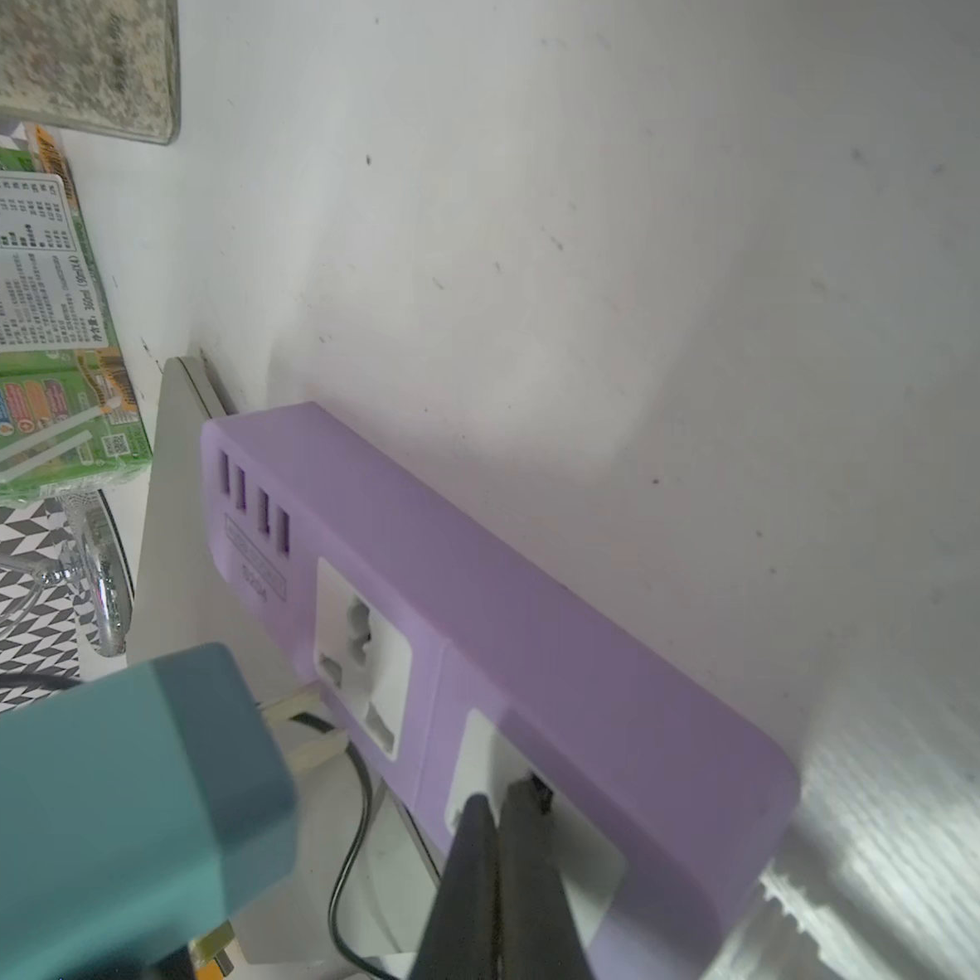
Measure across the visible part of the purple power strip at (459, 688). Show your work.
Actual span ≈ 13.6 cm
Edge pixels: (204, 498), (746, 902)
Span in the image = √((746 − 204)² + (902 − 498)²) = 676 px
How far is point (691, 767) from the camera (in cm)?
8.2
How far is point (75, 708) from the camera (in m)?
0.10
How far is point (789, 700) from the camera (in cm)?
8.7
